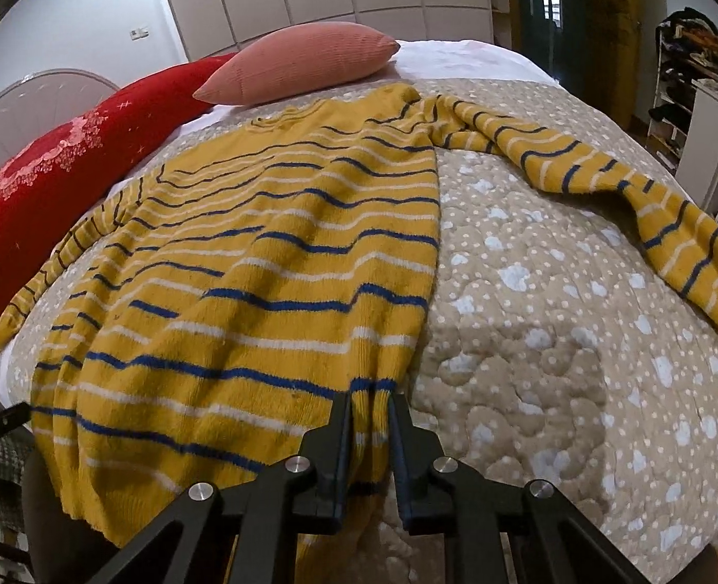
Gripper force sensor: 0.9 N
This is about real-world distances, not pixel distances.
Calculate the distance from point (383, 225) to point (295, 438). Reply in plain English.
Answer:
Looks like 12.2 cm.
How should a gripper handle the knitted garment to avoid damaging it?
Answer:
Grip gently, without snagging the knit.
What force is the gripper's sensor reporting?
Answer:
The gripper's force sensor reports 0.9 N.
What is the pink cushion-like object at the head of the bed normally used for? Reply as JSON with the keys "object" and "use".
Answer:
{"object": "pillow", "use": "supporting the head while resting or sleeping"}
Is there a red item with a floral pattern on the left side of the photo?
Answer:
Yes, there is.
